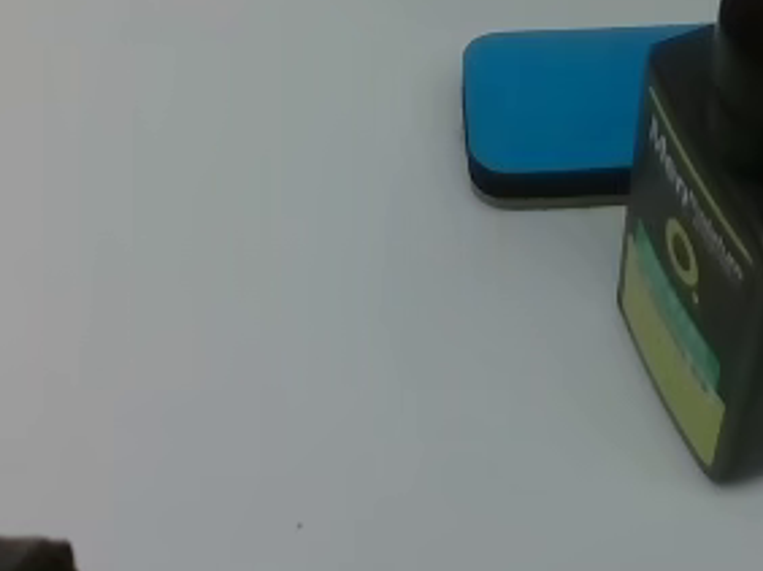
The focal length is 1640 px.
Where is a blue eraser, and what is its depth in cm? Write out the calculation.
Location: (550, 93)
Opposite edges: (580, 31), (580, 201)
Size in the image = 201 - 31 = 170 px
Actual size ≈ 5.0 cm
Depth = focal length · actual size / size in the image = 1640 · 5.0 / 170 = 48.2 cm
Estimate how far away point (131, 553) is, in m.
0.383
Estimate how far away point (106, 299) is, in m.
0.421
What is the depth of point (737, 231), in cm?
32.8
